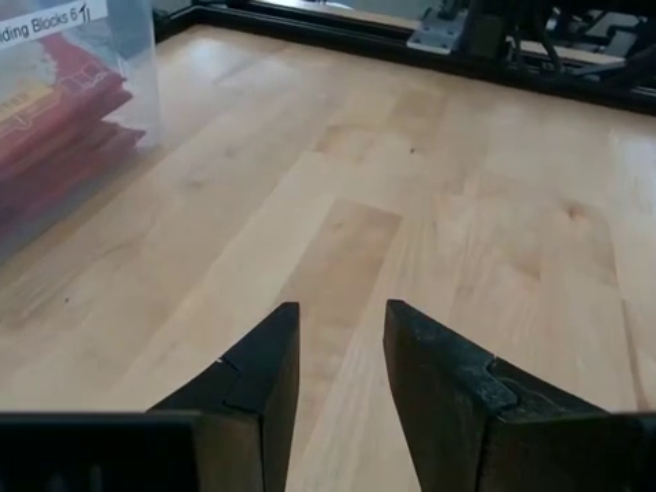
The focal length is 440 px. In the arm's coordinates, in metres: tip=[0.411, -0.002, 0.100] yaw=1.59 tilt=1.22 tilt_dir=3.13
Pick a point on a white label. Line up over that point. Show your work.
White label: at (34, 32)
Where the gripper would land: below the picture
Error right in the picture ≈ -0.150 m
Error up in the picture ≈ 0.173 m
Picture right, in the arm's axes = (cos(yaw), sin(yaw)) = (cos(1.59), sin(1.59)) = (-0.019, 1.000)
Picture up, in the arm's axes = (-sin(yaw), cos(yaw)) = (-1.000, -0.019)
Move = error right × picture right + error up × picture up = -0.150 × (-0.019, 1.000) + 0.173 × (-1.000, -0.019) = (-0.170, -0.153) m
New position = tip + move = (0.411, -0.002) + (-0.170, -0.153) = (0.241, -0.155) m
Distance to move = √((-0.170)² + (-0.153)²) = 0.229 m
Lined up before the move (within 0.02 m)? 0.229 ≥ 0.02, so no
